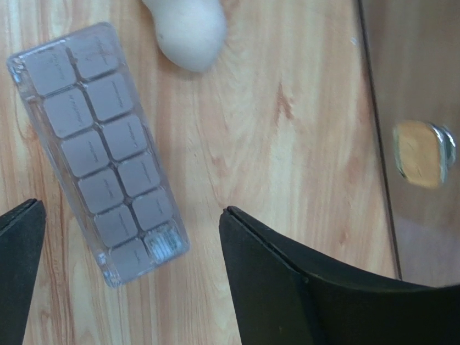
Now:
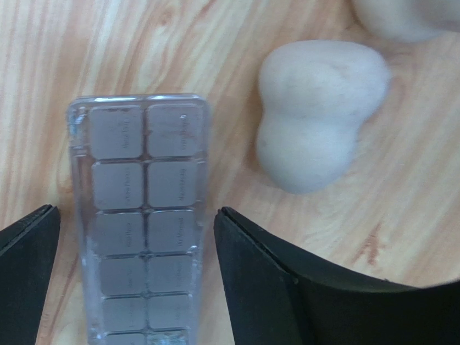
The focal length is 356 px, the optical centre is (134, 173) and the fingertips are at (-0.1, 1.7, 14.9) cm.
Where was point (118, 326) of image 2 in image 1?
[116, 238]
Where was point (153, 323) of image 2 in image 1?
[143, 225]
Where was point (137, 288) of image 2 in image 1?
[118, 197]
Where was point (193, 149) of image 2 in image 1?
[114, 62]
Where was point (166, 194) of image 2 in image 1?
[108, 106]
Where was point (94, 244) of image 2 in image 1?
[68, 171]
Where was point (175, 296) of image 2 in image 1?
[151, 192]
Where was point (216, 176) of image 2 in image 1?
[142, 85]
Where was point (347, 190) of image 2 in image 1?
[245, 64]
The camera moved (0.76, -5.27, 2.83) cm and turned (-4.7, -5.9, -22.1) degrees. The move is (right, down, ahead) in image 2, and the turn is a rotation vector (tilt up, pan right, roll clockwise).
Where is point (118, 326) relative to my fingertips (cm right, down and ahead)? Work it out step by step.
Same point in image 1: (116, 238)
Lens distortion: small
Corrected for the turn = (116, 238) rotated by (4.7, 5.9, 22.1) degrees = (135, 204)
Parallax in y = 204 - 326 = -122 px
Pixels from centre = 204 - 173 = 31 px
Depth = (focal length * move down - pixels from centre * move ahead) / parallax = (356 * (-5.27) - 31 * 2.83) / (-122) = (-1876.12 - 87.73) / (-122) = -1963.85 / (-122) = 16.1 cm
Right of the camera = (x - centre x) * depth / focal length = (118 - 134) * 16.1 / 356 = -0.7 cm
Down from the camera = (y - centre y) * depth / focal length = (326 - 173) * 16.1 / 356 = 6.9 cm
Offset = (right, down, depth) - fingertips = (-0.7, 6.9, 16.1) - (-0.1, 1.7, 14.9) = (-0.6, 5.2, 1.2) cm
If I closed now, would that point be between the fingertips? no
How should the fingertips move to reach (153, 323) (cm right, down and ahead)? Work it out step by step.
Same point in image 1: (143, 225)
Lens distortion: small
Corrected for the turn = (143, 225) rotated by (4.7, 5.9, 22.1) degrees = (164, 203)
Parallax in y = 203 - 323 = -120 px
Pixels from centre = 203 - 173 = 30 px
Depth = (focal length * move down - pixels from centre * move ahead) / parallax = (356 * (-5.27) - 30 * 2.83) / (-120) = (-1876.12 - 84.9) / (-120) = -1961.02 / (-120) = 16.3 cm
Right of the camera = (x - centre x) * depth / focal length = (153 - 134) * 16.3 / 356 = 0.9 cm
Down from the camera = (y - centre y) * depth / focal length = (323 - 173) * 16.3 / 356 = 6.9 cm
Offset = (right, down, depth) - fingertips = (0.9, 6.9, 16.3) - (-0.1, 1.7, 14.9) = (1.0, 5.2, 1.4) cm
If I closed now, would that point be between the fingertips? no
